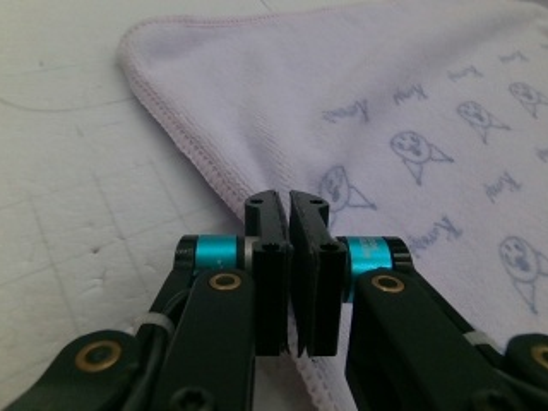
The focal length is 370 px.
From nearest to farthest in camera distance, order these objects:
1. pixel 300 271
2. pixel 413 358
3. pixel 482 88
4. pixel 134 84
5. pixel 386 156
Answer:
pixel 413 358, pixel 300 271, pixel 134 84, pixel 386 156, pixel 482 88

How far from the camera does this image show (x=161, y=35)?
15.7 cm

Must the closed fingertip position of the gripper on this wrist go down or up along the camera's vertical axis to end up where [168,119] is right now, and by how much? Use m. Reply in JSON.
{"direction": "up", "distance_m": 0.039}

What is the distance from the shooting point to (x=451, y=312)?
71mm

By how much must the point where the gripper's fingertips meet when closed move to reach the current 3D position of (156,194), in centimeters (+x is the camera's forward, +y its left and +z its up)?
(0.7, 4.0, 1.1)

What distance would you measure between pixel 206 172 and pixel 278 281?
57mm

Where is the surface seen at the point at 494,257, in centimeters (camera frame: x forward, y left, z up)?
(14.8, -8.4, -2.0)

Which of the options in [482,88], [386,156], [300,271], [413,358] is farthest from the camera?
[482,88]

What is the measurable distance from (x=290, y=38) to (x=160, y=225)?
12.7 cm

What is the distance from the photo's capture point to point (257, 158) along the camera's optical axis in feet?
0.42

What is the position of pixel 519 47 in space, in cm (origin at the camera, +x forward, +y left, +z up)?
(26.2, -16.5, 10.7)

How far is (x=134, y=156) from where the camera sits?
5.00 inches

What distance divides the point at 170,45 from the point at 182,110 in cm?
4.8

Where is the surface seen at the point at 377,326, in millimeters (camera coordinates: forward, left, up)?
(63, -17, -20)

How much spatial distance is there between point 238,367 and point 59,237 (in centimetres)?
8.0

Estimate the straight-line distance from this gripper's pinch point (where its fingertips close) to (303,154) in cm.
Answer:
3.9

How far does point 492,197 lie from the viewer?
168 mm

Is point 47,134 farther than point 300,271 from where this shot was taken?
Yes

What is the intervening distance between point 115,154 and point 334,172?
0.08m

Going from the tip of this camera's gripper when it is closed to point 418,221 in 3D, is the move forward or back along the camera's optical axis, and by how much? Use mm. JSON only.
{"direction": "forward", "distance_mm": 34}

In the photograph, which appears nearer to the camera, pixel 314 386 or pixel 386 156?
pixel 314 386

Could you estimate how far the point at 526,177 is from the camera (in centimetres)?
18.3

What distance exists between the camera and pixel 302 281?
84 mm

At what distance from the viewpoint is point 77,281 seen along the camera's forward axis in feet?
0.33

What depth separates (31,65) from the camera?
0.447 ft

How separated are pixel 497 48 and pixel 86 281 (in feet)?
0.91

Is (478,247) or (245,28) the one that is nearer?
(478,247)
